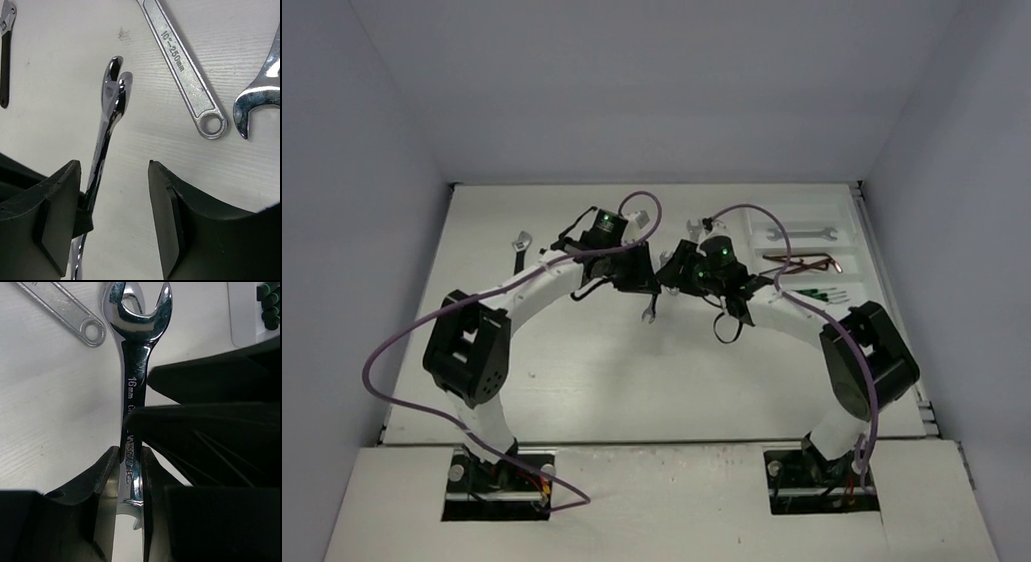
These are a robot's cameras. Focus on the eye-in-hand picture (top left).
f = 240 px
Between the small black-handled adjustable wrench at (6, 54) and the long silver adjustable wrench at (180, 54), the end effector is closest to the long silver adjustable wrench.
